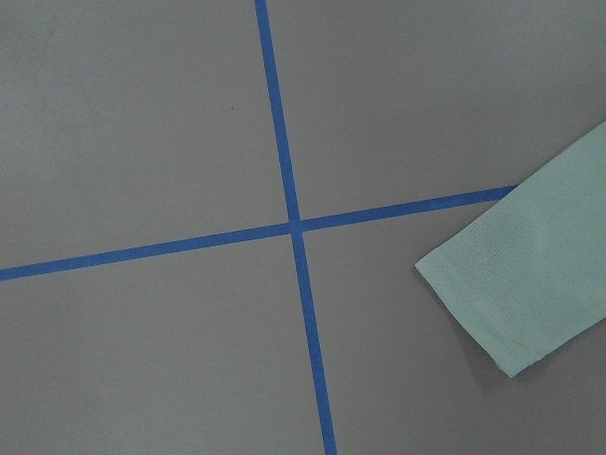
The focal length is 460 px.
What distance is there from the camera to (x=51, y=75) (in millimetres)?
420

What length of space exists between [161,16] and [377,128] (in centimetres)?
21.9

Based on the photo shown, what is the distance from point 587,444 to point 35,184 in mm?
518

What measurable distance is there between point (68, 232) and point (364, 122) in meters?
0.277

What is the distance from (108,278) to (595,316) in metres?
0.409

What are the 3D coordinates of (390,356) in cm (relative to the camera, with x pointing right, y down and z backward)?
(7.3, 10.7, -38.3)

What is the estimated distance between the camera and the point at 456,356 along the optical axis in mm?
381

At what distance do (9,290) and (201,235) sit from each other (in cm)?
17.9

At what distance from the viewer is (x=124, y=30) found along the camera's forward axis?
0.419 m

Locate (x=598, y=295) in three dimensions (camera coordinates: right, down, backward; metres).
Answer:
(0.241, 0.055, -0.375)

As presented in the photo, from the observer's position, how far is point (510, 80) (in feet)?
1.293

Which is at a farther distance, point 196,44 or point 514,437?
point 196,44

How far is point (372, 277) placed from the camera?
0.389 metres

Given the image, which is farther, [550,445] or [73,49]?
[73,49]

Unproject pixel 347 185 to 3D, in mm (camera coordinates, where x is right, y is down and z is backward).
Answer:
(38, -36, -396)

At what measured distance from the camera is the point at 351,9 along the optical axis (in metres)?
0.407

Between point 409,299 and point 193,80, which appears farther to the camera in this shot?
point 193,80

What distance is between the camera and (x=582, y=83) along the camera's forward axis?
390 millimetres

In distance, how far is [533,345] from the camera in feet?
1.213

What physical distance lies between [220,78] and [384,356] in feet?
0.914

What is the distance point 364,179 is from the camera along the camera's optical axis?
0.396m
